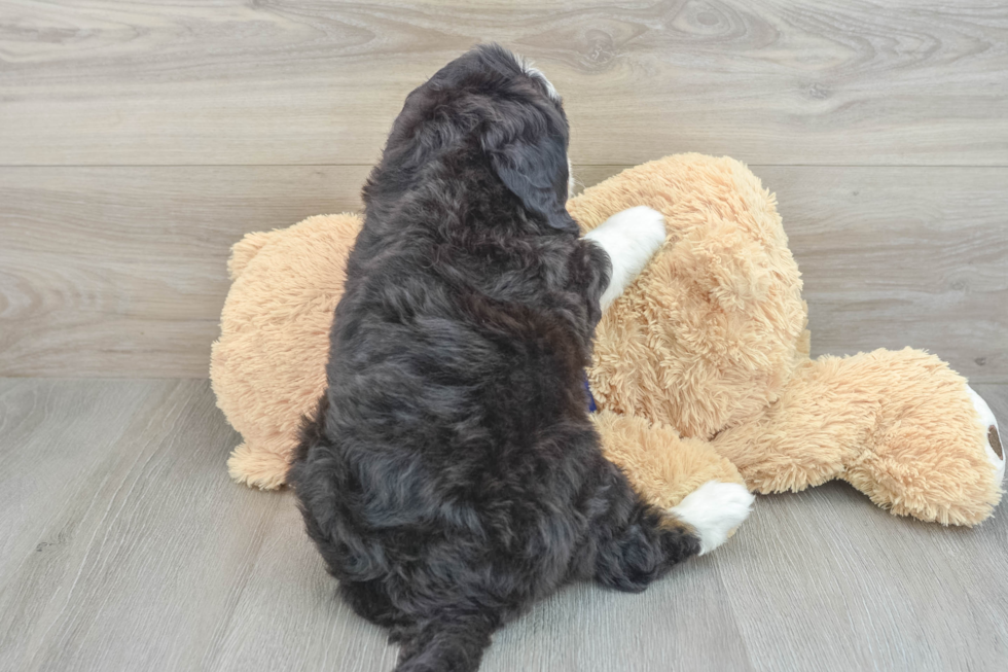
Measured from the camera, point (880, 117) sits behind the black curly puppy located at (479, 380) by twenty centimetres.
From where the picture was taken, the tan teddy bear is about sixty-seven centimetres away.
Along the camera's viewing axis, point (884, 286) is eighty-two centimetres out.
The z-distance from the camera to point (447, 392) is fifty-five centimetres.
The Euclidean distance from the tan teddy bear located at (655, 358) to the black curly puppy located at (479, 380) measures seventeen centimetres.
From the look of it, point (267, 35) is seventy-five centimetres from the camera.
